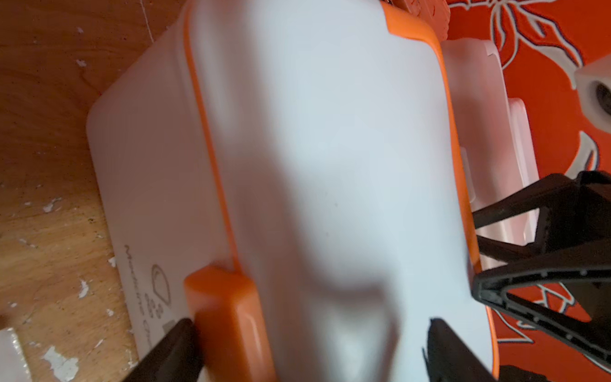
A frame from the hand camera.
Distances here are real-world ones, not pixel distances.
- What's the as-the-crow-flies distance from the spot at (323, 118) to the spot at (196, 374)? No need to be exact.
- 8 cm.
- How far back from the lens is the spot at (73, 190)? No need to be exact.
- 17 cm.
- What's the 3D distance the spot at (315, 201) to the spot at (25, 145)? No need to be exact.
- 16 cm.
- Distance from camera to the spot at (25, 145) minus distance to the spot at (176, 115): what is it? No need to be exact.
- 6 cm.
